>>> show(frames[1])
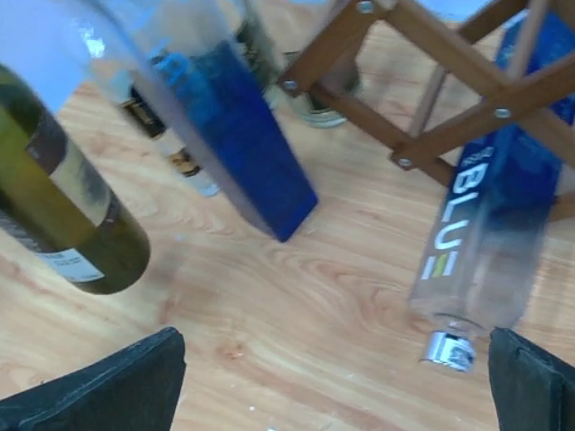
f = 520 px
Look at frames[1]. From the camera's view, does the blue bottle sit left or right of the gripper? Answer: left
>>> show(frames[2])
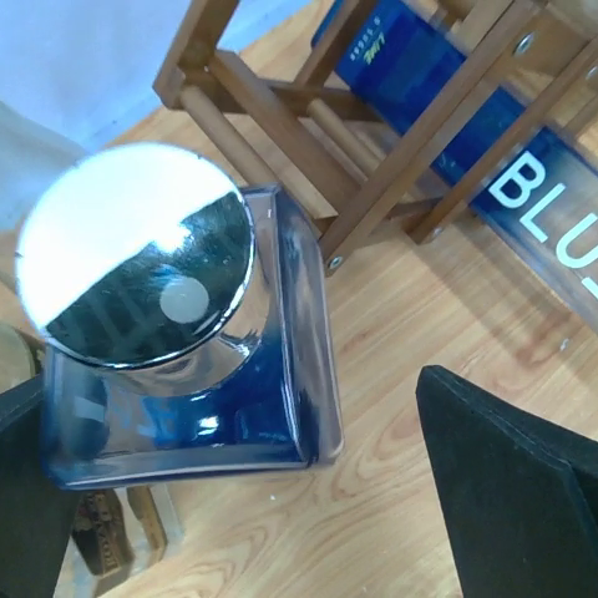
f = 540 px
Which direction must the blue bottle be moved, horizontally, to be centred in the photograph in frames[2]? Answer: right
